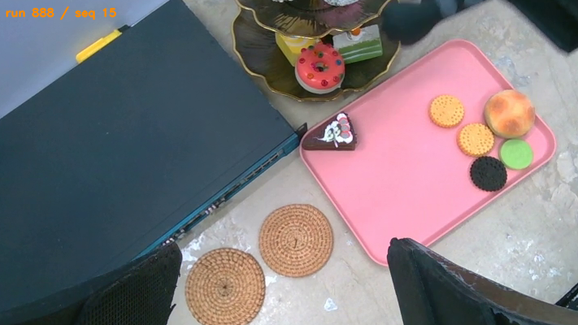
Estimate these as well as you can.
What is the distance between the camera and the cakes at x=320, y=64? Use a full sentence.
The estimated depth of the cakes at x=320, y=64 from the camera is 46.8 cm.
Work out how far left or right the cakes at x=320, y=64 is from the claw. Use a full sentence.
For the fingers to line up with the cakes at x=320, y=64, the hand should shift 2.5 cm to the right.
